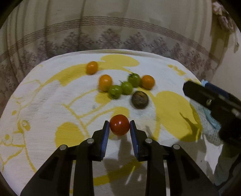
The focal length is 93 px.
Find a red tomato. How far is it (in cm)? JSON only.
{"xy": [119, 124], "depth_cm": 11.6}
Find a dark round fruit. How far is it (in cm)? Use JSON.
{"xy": [140, 99], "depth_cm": 18.1}
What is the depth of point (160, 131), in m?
0.155
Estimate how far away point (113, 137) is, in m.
0.142
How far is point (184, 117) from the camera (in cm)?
17.9
